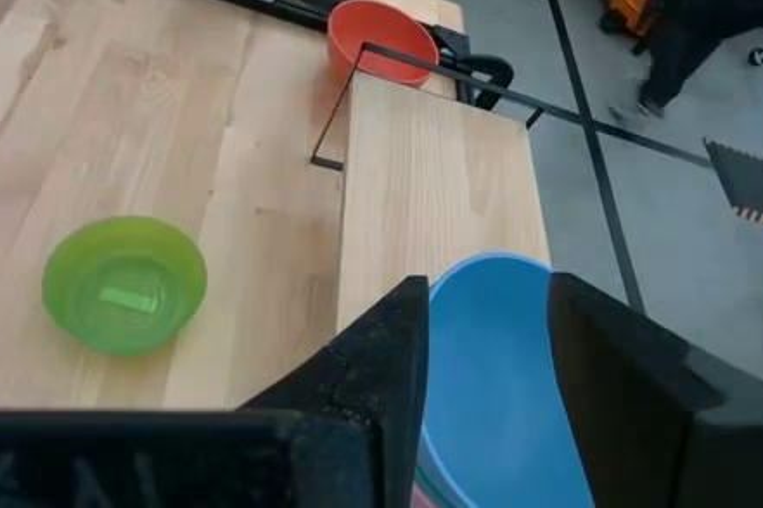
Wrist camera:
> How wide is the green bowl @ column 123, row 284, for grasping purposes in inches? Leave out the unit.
4.5
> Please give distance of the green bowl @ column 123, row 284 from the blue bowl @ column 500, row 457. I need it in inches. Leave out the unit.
13.8
